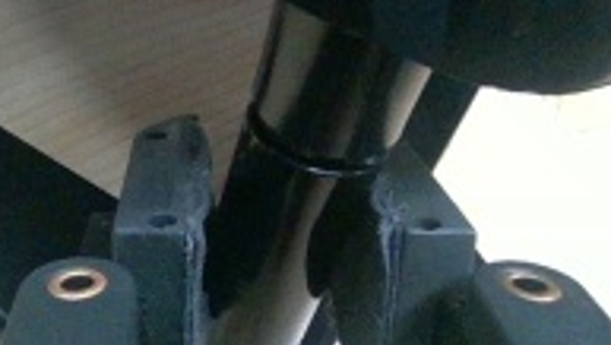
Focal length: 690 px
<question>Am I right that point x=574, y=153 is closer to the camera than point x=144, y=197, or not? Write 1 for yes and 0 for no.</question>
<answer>0</answer>
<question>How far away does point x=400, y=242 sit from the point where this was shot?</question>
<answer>about 3.2 in</answer>
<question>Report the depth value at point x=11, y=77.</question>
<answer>about 7.3 in</answer>
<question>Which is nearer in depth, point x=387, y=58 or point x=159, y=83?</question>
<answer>point x=387, y=58</answer>
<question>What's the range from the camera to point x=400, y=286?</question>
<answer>about 3.2 in</answer>
